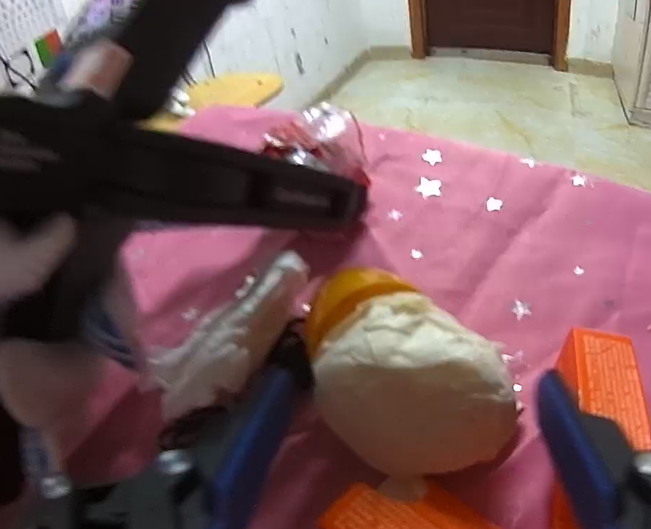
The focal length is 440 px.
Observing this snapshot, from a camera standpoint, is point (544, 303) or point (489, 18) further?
point (489, 18)

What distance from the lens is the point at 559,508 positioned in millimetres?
93

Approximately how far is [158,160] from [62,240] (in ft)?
0.096

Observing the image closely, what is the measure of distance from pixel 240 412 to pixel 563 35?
251.2cm

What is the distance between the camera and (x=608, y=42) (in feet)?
5.808

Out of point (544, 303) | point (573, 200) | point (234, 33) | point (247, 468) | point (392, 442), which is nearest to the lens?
point (247, 468)

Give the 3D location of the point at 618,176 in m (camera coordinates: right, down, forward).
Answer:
(1.037, -0.329, 1.292)

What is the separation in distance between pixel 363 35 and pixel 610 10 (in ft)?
4.689

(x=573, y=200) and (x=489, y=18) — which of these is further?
(x=489, y=18)

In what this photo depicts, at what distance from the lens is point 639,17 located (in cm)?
125.1

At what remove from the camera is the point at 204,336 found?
0.147 meters

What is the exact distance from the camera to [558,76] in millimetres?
1936

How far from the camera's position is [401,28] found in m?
2.264

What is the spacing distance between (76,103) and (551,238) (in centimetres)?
19.6

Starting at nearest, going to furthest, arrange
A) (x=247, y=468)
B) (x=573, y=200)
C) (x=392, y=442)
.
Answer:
(x=247, y=468) < (x=392, y=442) < (x=573, y=200)

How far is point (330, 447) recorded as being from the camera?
0.472ft

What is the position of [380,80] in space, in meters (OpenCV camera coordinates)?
(0.266, -0.984, 2.185)

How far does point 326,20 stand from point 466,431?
7.369 ft

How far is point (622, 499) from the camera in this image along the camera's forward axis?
5.7 centimetres

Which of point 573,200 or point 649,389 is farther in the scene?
point 573,200

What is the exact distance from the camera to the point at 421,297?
0.117 metres

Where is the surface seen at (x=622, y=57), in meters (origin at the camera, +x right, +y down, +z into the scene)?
(1.387, -1.039, 1.590)

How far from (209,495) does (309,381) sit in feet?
0.282
